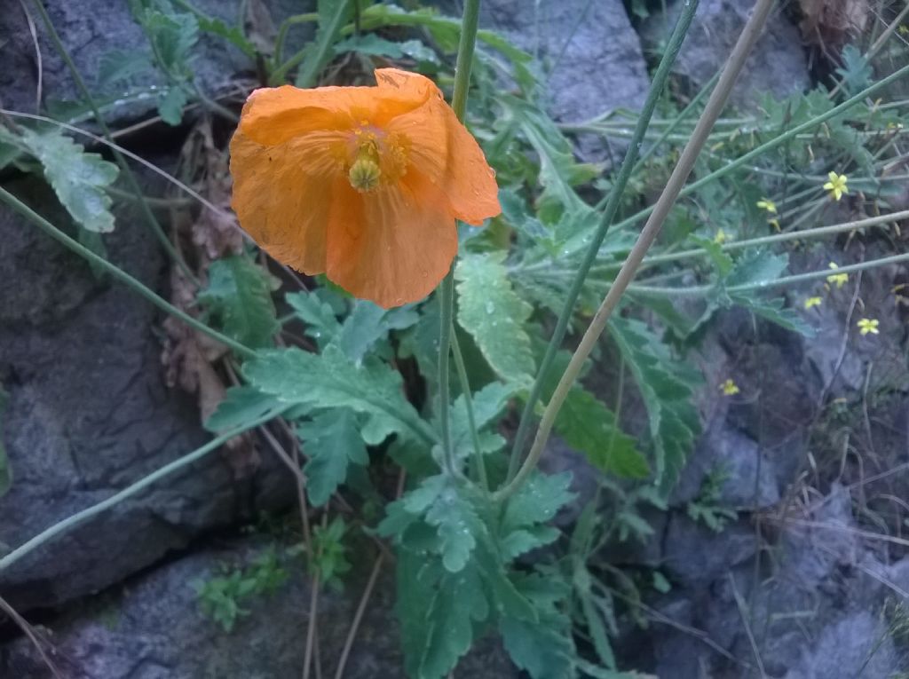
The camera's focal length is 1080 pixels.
I'm curious how wide the orange poppy flower at (361, 183) is. Answer: Approximately 0.058 metres
Pick the nearer of the green leaf at (335, 384) and the orange petal at (329, 106). Answer: The orange petal
Can u tell how long the orange petal at (329, 106) is Answer: Approximately 0.040 metres
